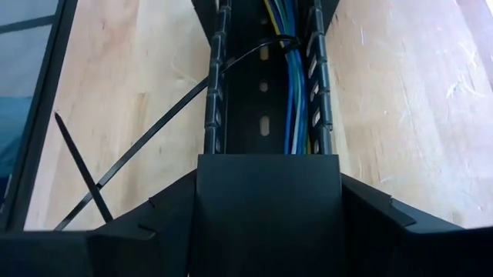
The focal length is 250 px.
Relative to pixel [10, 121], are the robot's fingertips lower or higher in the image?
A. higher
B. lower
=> B
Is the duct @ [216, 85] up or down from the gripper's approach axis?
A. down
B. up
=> B
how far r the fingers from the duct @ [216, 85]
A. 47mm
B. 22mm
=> A
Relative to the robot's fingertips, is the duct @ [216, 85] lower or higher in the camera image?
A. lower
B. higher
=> B
